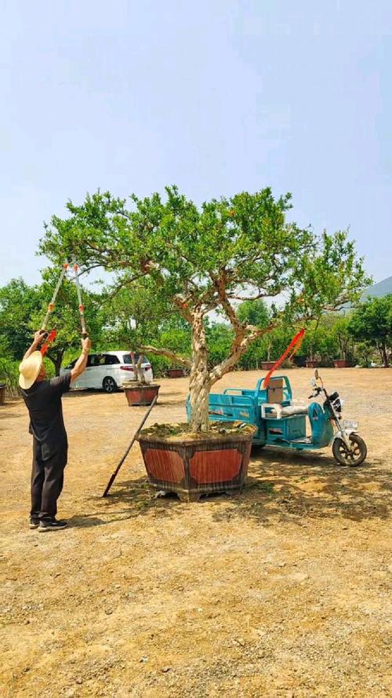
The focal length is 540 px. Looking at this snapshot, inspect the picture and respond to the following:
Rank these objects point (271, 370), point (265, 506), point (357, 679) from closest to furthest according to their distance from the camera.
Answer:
point (357, 679)
point (265, 506)
point (271, 370)

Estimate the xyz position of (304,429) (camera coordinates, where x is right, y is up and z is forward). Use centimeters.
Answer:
(187, -138, 924)

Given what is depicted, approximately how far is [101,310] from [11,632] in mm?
7273

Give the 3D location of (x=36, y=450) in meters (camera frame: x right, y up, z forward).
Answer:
(-1.78, -1.13, 5.97)

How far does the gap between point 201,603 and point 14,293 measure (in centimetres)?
2310

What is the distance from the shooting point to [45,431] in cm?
593

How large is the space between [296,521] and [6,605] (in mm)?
3015

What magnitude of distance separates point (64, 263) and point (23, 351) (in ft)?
63.8

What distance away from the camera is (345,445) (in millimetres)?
8344

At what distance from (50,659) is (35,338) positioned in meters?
3.72

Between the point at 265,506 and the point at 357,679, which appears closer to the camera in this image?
the point at 357,679

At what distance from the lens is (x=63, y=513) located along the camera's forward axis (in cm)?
639

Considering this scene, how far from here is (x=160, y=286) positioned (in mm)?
6641

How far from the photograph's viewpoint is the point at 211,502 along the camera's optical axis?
21.4ft

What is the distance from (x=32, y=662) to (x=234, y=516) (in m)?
3.02

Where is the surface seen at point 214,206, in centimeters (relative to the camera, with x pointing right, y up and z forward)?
(22, 173, 652)

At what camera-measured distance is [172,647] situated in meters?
3.38

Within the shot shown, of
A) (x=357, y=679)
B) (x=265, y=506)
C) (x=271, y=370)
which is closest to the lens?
(x=357, y=679)

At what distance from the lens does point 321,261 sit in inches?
256

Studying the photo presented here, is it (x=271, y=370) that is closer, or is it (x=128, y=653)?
(x=128, y=653)

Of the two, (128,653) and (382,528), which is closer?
(128,653)

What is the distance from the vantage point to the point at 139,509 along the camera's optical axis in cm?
639

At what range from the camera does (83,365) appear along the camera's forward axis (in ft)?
19.8
